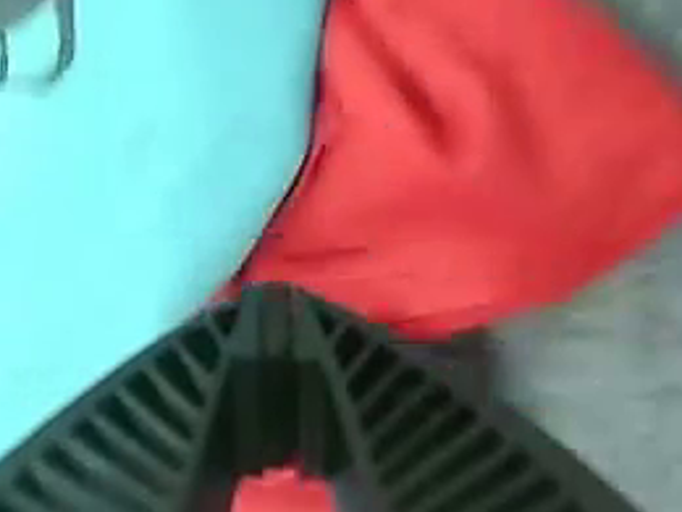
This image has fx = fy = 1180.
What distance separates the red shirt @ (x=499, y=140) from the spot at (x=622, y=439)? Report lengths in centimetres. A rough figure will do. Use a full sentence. A string stretched from the red shirt @ (x=499, y=140) to the spot at (x=622, y=439) would measure 8 centimetres.
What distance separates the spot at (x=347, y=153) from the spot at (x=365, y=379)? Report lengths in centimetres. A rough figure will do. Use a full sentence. A string stretched from the spot at (x=347, y=153) to the spot at (x=365, y=379) would measure 13 centimetres.
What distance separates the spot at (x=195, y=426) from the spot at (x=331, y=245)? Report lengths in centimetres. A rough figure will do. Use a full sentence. A string stretched from the spot at (x=195, y=426) to the spot at (x=331, y=245) would measure 15 centimetres.
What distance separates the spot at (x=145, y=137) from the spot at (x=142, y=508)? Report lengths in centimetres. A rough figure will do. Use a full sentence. A string stretched from the spot at (x=145, y=137) to the spot at (x=142, y=508) would measure 15 centimetres.
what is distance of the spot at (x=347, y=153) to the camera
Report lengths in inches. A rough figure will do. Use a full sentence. The range from the camera to the spot at (x=347, y=153) is 10 inches.
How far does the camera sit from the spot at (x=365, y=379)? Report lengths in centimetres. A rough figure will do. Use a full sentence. From the lens, the spot at (x=365, y=379) is about 12 centimetres away.
